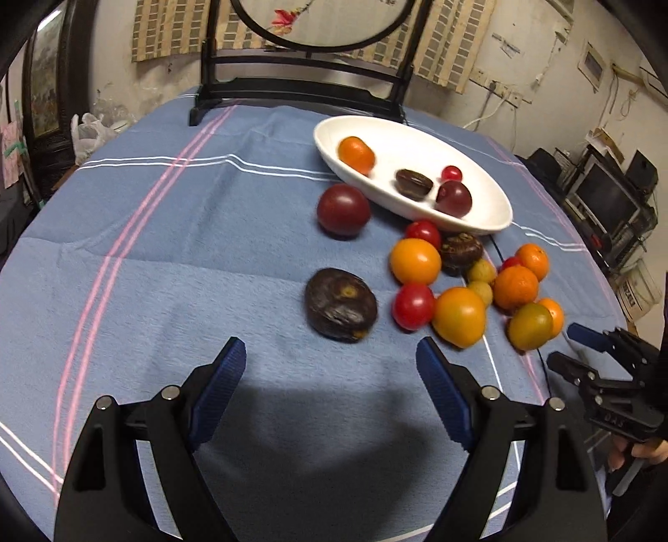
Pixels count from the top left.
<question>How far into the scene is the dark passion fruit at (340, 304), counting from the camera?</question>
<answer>Around 5.4 inches.</answer>
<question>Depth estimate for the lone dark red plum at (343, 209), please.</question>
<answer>Around 7.2 inches.</answer>
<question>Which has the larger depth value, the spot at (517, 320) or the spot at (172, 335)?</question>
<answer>The spot at (517, 320).</answer>
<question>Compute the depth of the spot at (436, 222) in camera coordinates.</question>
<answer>Around 7.8 inches.</answer>
